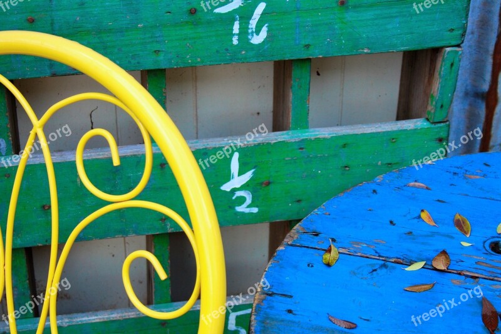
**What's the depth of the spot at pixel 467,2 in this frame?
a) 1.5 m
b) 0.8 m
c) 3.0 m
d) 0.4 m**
a

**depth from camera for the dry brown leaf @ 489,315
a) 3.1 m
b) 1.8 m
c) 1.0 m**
c

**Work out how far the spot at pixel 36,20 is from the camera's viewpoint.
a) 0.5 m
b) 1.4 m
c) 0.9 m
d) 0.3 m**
b

